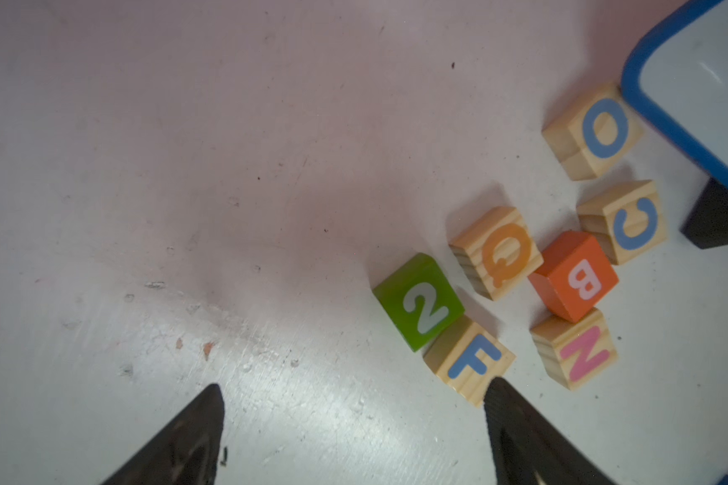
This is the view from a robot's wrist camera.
Question: What's the forward offset of the blue letter at 608,106 from the fingertips along the tool axis? Tell me briefly.
Answer: About 3.0 in, forward only.

Question: camera view, up or down, to get the fingers pointed at the block at 496,252
Tell me briefly.
Answer: Up, in the image.

Question: Advance the TCP 1 in along its approach direction: would it remain short of the block at 496,252? Answer yes or no.
Answer: yes

Question: Tell me the horizontal and vertical moves to align the end effector with the blue letter at 608,106. Tell me briefly.
Answer: Move the gripper 4.7 in to the right and 3.2 in up.

